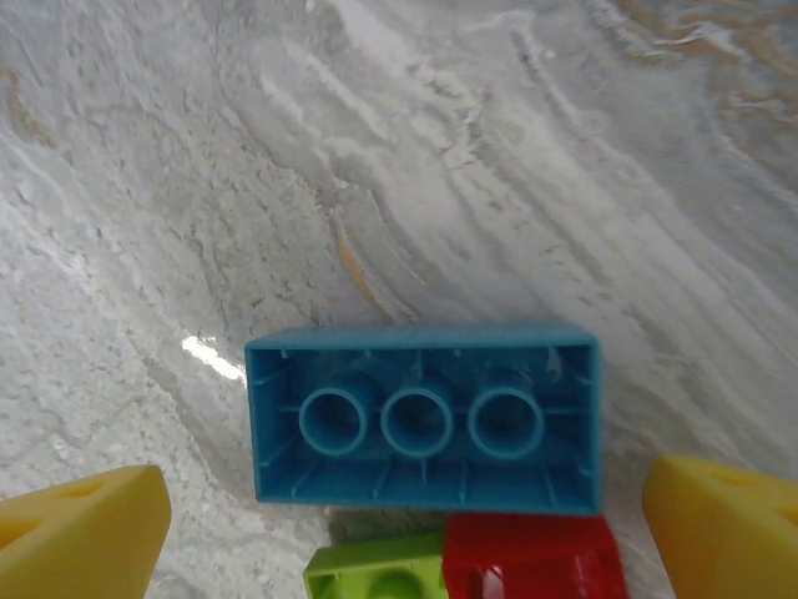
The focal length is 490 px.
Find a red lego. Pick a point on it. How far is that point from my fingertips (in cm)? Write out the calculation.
Where the fingertips would meet: pixel (406, 484), depth ≈ 9.3 cm
Red lego: pixel (530, 563), depth ≈ 8.8 cm
Ahead = object depth - fingertip depth = 8.8 - 9.3 = -0.5 cm
Right of the fingertips ≈ 2.3 cm
Down from the fingertips ≈ 1.3 cm
Straight-line distance = sqrt(ahead^2 + right^2 + down^2) = sqrt((-0.5)^2 + 2.3^2 + 1.3^2) = 2.7 cm
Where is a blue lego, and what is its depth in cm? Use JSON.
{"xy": [422, 418], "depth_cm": 9.9}
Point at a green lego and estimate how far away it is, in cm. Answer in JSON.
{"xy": [380, 580], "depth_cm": 10.8}
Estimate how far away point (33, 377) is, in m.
0.13
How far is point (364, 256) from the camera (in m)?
0.11
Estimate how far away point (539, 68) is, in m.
0.10
